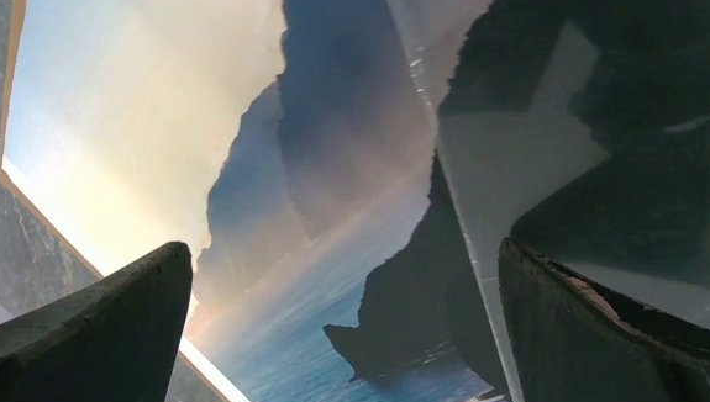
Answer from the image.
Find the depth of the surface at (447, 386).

Depth: 7.9 in.

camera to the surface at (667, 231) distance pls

It's about 5.1 in away.

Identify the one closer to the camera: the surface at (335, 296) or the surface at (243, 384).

The nearer one is the surface at (335, 296).

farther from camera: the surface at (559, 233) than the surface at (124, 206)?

No.

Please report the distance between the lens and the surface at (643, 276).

Around 5.5 in.

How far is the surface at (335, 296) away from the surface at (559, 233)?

My estimate is 3.6 in.

